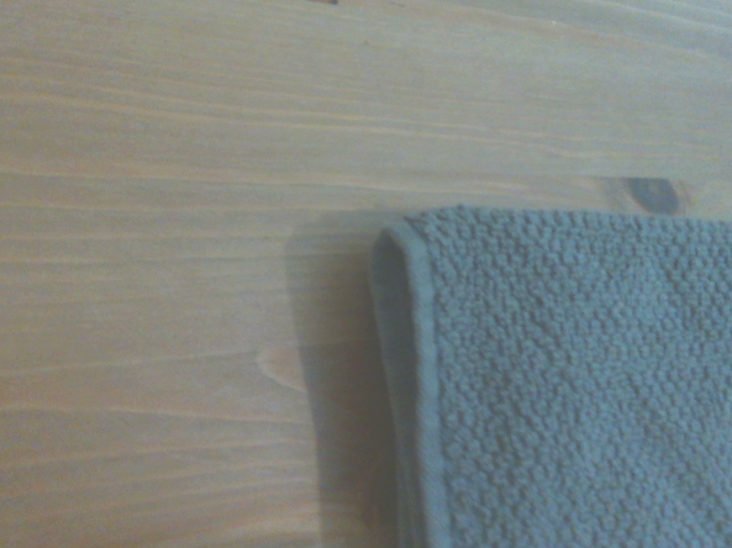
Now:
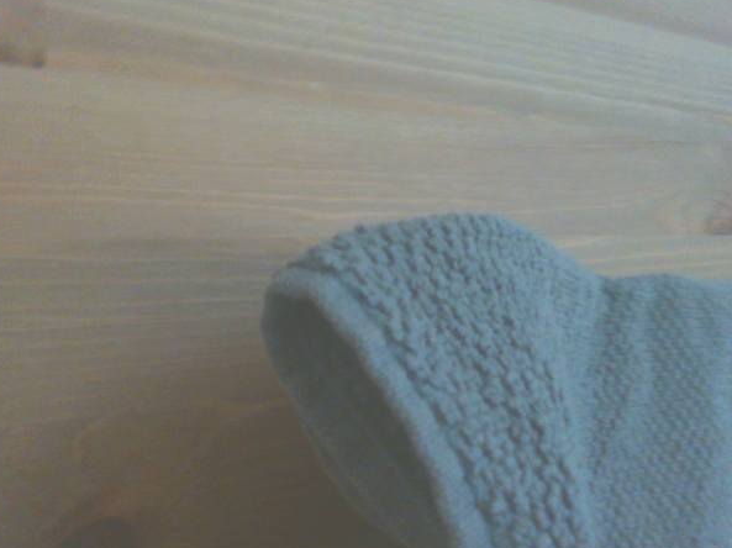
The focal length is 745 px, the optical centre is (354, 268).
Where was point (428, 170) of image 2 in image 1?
[647, 112]
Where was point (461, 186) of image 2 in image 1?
[674, 128]
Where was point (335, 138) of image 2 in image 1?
[570, 78]
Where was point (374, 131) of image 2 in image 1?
[602, 71]
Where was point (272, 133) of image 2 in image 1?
[519, 72]
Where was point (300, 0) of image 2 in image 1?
out of view
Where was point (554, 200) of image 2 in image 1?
out of view
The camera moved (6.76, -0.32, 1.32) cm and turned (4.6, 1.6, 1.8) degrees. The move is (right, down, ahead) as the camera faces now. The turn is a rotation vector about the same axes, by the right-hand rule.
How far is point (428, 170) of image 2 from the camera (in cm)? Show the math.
In image 1: (647, 112)
Lens distortion: small
Corrected for the turn = (647, 112) rotated by (-4.6, -1.6, -1.8) degrees = (615, 166)
Parallax in x = 615 - 428 = 187 px
Pixels from centre = 615 - 354 = 261 px
Depth = (focal length · move right - pixels from centre · move ahead) / parallax = (745 · 6.76 - 261 · 1.32) / 187 = (5036.2 - 344.52) / 187 = 4691.68 / 187 = 25.1 cm
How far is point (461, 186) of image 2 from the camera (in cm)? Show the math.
In image 1: (674, 128)
Lens distortion: small
Corrected for the turn = (674, 128) rotated by (-4.6, -1.6, -1.8) degrees = (642, 181)
Parallax in x = 642 - 461 = 181 px
Pixels from centre = 642 - 354 = 288 px
Depth = (focal length · move right - pixels from centre · move ahead) / parallax = (745 · 6.76 - 288 · 1.32) / 181 = (5036.2 - 380.16) / 181 = 4656.04 / 181 = 25.7 cm
